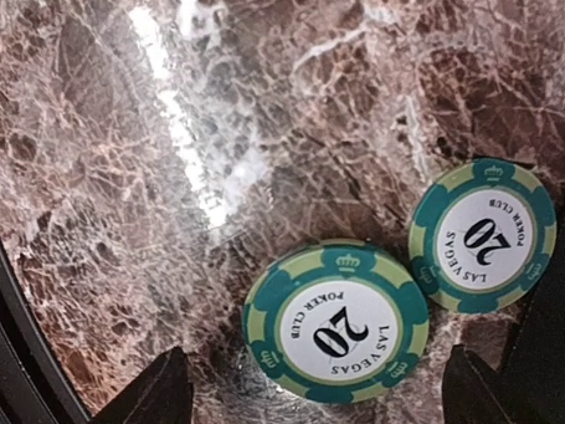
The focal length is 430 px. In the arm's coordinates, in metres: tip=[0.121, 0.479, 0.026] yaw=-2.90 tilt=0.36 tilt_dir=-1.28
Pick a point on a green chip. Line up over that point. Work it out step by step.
Green chip: at (483, 226)
Where the gripper would land: (318, 376)
Gap right in the image ≈ 0.041 m
Gap up in the image ≈ 0.035 m
Image right, in the arm's axes = (cos(yaw), sin(yaw)) = (cos(-2.90), sin(-2.90)) = (-0.971, -0.239)
Image up, in the arm's axes = (-sin(yaw), cos(yaw)) = (0.239, -0.971)
Move = gap right × image right + gap up × image up = 0.041 × (-0.971, -0.239) + 0.035 × (0.239, -0.971) = (-0.031, -0.044) m
New position = tip + move = (0.121, 0.479) + (-0.031, -0.044) = (0.090, 0.435) m
Distance to move = √((-0.031)² + (-0.044)²) = 0.054 m
Lined up already (within 0.02 m)? 0.054 ≥ 0.02, so no
